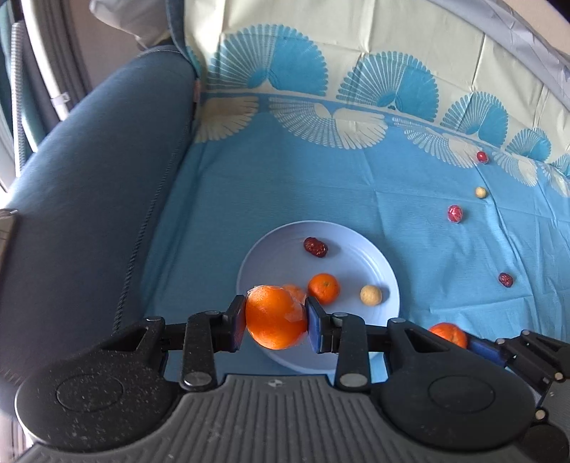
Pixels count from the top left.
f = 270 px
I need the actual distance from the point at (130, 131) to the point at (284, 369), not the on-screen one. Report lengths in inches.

13.7

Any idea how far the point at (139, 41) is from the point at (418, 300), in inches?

29.1

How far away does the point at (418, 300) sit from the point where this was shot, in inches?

12.2

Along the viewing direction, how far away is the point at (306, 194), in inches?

16.0

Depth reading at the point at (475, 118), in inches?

20.3

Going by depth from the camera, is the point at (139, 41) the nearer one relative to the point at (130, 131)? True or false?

False.

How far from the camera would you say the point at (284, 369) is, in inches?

10.2

